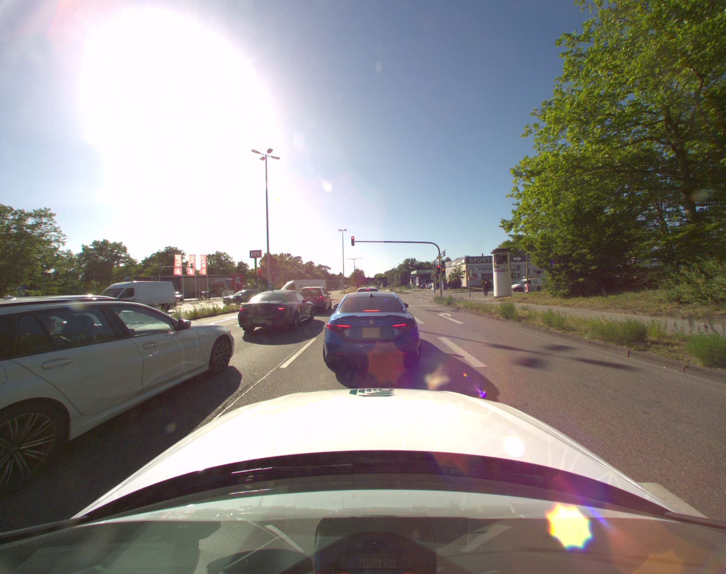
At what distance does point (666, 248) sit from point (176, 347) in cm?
1566

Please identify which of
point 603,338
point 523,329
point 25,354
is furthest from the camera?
point 523,329

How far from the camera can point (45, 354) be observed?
237 centimetres

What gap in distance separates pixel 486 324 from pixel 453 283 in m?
45.4

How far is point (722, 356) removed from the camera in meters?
4.47

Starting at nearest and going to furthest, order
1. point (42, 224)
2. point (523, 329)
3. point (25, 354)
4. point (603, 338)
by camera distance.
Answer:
point (25, 354) → point (603, 338) → point (523, 329) → point (42, 224)

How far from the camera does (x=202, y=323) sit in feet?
15.3

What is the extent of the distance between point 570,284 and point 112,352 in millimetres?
18087

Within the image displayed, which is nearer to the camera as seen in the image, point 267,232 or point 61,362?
point 61,362

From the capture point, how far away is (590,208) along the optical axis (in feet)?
42.5

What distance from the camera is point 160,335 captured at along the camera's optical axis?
3.57 meters

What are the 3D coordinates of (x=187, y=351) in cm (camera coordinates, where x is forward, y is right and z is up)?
(401, -266, -96)

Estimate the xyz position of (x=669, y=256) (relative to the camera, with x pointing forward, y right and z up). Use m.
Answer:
(10.37, 11.52, 1.10)

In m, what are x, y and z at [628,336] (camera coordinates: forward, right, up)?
(6.14, 5.88, -1.13)

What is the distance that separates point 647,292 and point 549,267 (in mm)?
4590

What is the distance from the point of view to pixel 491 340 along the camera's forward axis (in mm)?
7462

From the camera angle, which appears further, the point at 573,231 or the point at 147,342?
the point at 573,231

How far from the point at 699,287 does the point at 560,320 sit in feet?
16.6

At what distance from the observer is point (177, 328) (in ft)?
13.2

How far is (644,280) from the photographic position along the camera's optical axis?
41.4ft

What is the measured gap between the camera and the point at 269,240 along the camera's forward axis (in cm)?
2605

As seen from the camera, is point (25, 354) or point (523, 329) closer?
point (25, 354)

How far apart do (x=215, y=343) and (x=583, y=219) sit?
1694 centimetres
